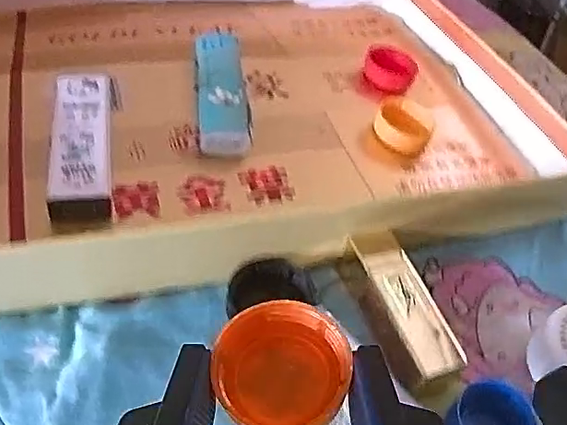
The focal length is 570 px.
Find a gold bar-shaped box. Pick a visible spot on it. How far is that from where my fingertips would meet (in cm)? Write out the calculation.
Where the fingertips would meet: pixel (284, 361), depth ≈ 13.1 cm
Gold bar-shaped box: pixel (407, 312), depth ≈ 18.8 cm
Ahead = object depth - fingertip depth = 18.8 - 13.1 = 5.7 cm
Right of the fingertips ≈ 4.2 cm
Down from the fingertips ≈ -0.1 cm
Total distance = sqrt(ahead^2 + right^2 + down^2) = sqrt(5.7^2 + 4.2^2 + (-0.1)^2) = 7.1 cm
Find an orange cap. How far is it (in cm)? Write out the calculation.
Position in the image: (405, 127)
Opposite edges: (377, 112), (430, 138)
Span in pixels = sqrt((430 - 377)^2 + (138 - 112)^2) = 59 px
True span ≈ 3.0 cm
Depth = focal length * true span / span in pixels = 570 * 3.0 / 59 = 29.0 cm
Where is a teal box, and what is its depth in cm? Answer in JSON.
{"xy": [220, 95], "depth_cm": 25.4}
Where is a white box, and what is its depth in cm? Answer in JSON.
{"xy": [82, 146], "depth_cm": 21.7}
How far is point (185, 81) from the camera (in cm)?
27.6
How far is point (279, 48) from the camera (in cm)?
32.1
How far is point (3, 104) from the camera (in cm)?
24.1
